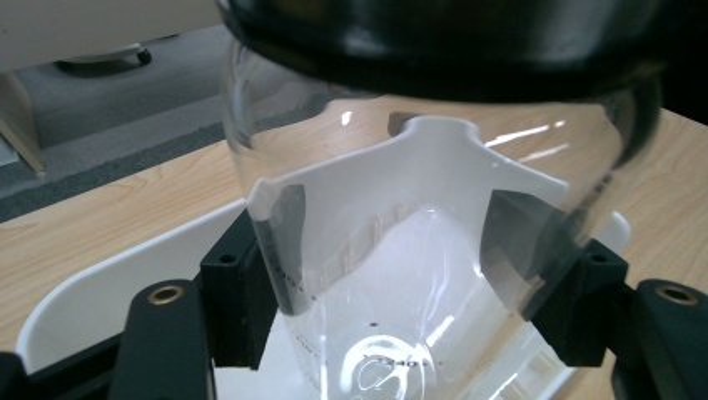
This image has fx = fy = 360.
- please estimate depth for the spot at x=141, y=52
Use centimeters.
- 168.4 cm
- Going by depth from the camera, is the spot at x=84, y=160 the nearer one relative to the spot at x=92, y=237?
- no
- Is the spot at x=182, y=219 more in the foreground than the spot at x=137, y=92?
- yes
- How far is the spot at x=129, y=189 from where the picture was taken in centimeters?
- 30.6 cm
